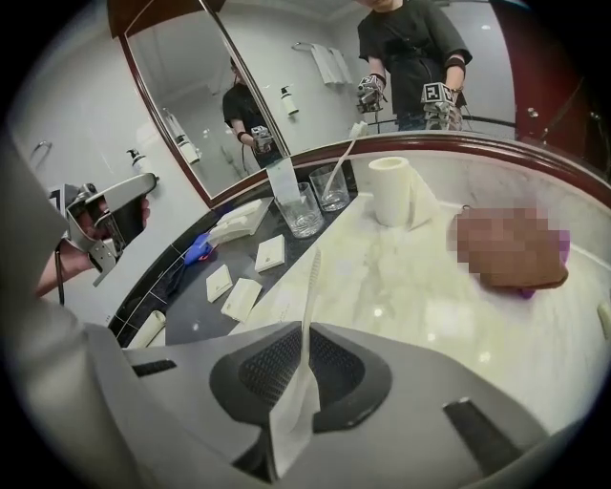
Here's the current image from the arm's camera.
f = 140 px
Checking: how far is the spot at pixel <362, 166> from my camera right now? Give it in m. 0.288
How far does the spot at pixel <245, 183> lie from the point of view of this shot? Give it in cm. 48.4
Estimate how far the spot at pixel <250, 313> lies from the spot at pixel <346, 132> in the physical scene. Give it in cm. 145.0
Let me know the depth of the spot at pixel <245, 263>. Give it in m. 0.322
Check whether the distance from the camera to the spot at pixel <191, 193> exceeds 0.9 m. no
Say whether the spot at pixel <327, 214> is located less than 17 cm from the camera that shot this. no
